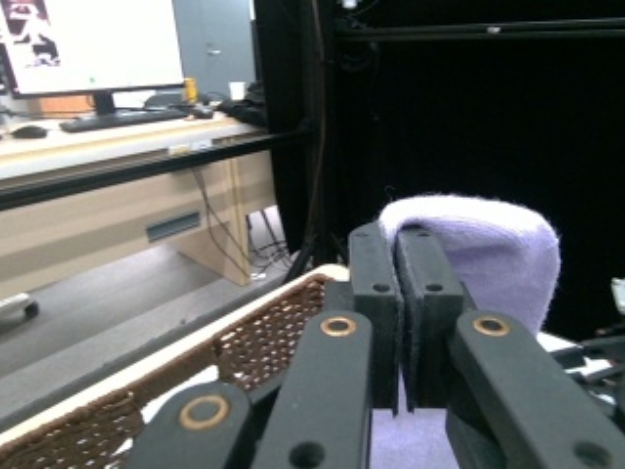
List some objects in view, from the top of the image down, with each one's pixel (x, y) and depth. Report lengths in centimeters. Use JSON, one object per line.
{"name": "black computer mouse", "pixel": [198, 112], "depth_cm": 180.4}
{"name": "black keyboard", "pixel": [120, 120], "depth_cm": 162.4}
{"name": "black computer mouse", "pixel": [26, 131], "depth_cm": 142.2}

